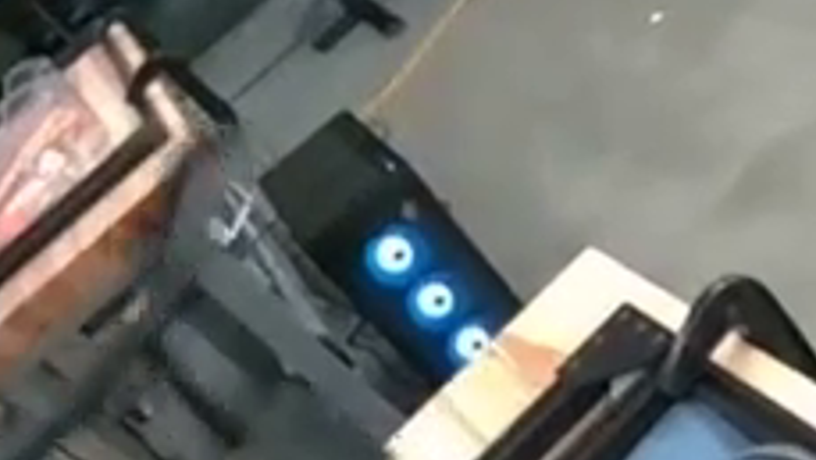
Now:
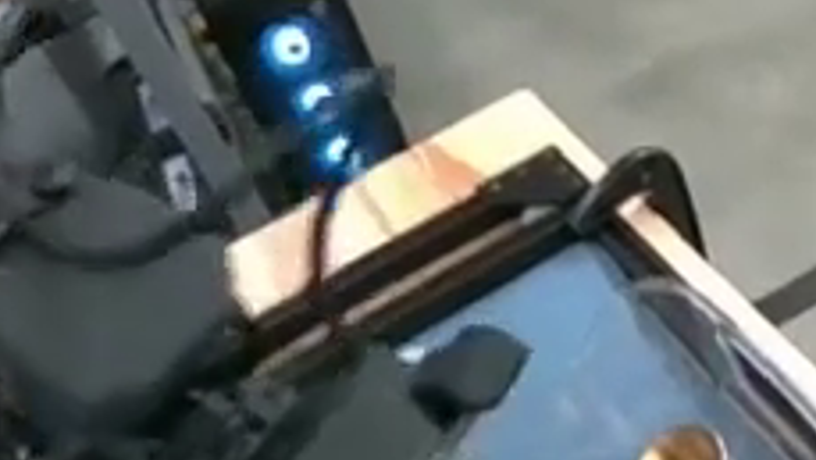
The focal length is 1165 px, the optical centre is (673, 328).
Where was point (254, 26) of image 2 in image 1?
[356, 245]
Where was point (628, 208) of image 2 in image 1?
[722, 351]
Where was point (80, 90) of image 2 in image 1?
[225, 348]
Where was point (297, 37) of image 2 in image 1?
[398, 244]
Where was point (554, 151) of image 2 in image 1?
[628, 308]
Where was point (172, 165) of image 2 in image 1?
[314, 401]
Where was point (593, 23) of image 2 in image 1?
[680, 142]
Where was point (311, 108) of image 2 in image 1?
[429, 307]
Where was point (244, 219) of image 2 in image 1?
[387, 437]
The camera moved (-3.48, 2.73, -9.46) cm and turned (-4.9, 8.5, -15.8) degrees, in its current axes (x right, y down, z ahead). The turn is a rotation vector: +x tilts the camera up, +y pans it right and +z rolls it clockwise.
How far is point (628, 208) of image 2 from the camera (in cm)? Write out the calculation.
Same point in image 1: (722, 351)
Lens distortion: small
Without the rotation = (722, 351) rotated by (4.9, -8.5, 15.8) degrees = (556, 241)
Disparity in x = 556 − 628 = -72 px
Pixels from centre = 556 − 673 = -117 px
Depth = (focal length × move right − pixels from centre × move ahead) / disparity = (1165 × (-3.48) − (-117) × (-9.46)) / (-72) = (-4054.2 − 1106.82) / (-72) = -5161.02 / (-72) = 71.7 cm
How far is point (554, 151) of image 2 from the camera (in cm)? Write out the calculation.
Same point in image 1: (628, 308)
Lens distortion: small
Without the rotation = (628, 308) rotated by (4.9, -8.5, 15.8) degrees = (475, 172)
Disparity in x = 475 − 554 = -79 px
Pixels from centre = 475 − 673 = -198 px
Depth = (focal length × move right − pixels from centre × move ahead) / disparity = (1165 × (-3.48) − (-198) × (-9.46)) / (-79) = (-4054.2 − 1873.08) / (-79) = -5927.28 / (-79) = 75.0 cm
